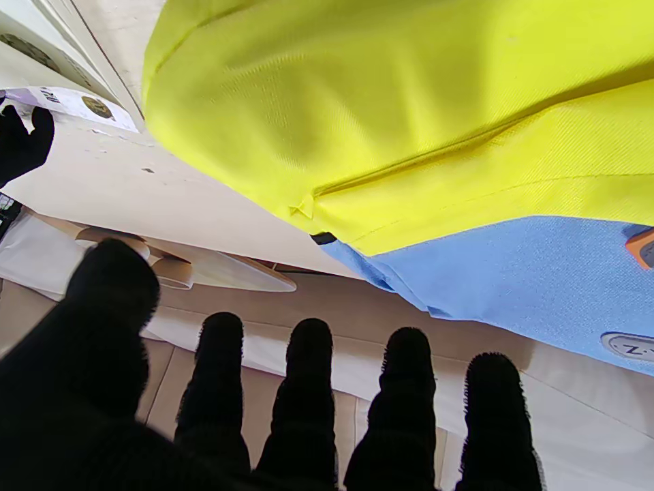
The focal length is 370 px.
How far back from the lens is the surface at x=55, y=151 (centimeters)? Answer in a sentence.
The surface at x=55, y=151 has a depth from the camera of 49.0 cm.
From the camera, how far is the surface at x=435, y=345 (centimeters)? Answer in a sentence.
The surface at x=435, y=345 sits 53.9 cm from the camera.
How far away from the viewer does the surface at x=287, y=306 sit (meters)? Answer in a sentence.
The z-distance from the camera to the surface at x=287, y=306 is 0.661 m.
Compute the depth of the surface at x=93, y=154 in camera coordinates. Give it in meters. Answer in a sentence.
The surface at x=93, y=154 has a depth from the camera of 0.455 m.
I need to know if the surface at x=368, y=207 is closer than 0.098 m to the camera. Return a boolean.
False
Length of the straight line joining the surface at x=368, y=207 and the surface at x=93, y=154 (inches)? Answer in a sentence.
The 3D distance between the surface at x=368, y=207 and the surface at x=93, y=154 comes to 15.8 in.
